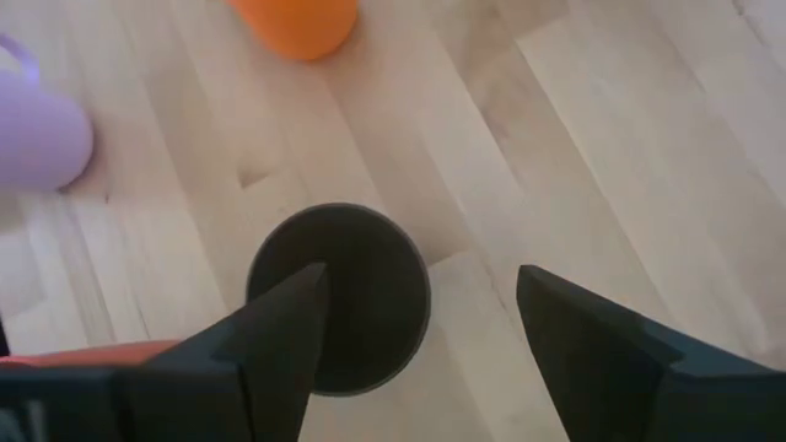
Question: The lilac mug relative to the end effector axis, up/down, as seen from the wrist camera?
Answer: Up by 22 millimeters

Question: how far left or right do the fingers have to go to be in line with the handle
Answer: Left by 297 millimeters

Question: quick one: wrist camera frame, up or down for the fingers to point at the handle
Answer: Up

Question: Is the lilac mug leftwards compared to the claw? Yes or no?
Answer: Yes

